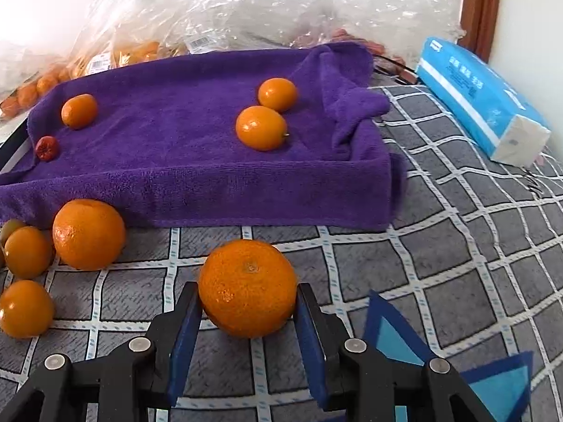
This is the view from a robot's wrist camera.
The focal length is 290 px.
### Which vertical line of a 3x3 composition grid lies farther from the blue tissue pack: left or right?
left

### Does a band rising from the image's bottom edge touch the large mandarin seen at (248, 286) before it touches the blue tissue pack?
yes

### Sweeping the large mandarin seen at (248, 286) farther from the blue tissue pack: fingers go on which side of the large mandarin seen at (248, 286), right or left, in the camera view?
right

